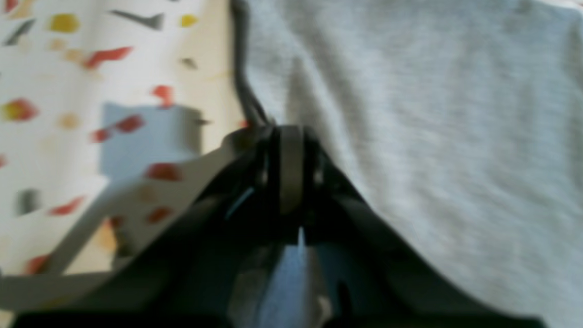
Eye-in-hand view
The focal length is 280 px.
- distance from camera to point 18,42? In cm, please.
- 12.9 centimetres
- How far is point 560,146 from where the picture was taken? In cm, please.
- 15.5 centimetres
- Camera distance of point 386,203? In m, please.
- 0.135 metres
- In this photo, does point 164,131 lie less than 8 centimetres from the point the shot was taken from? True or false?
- False
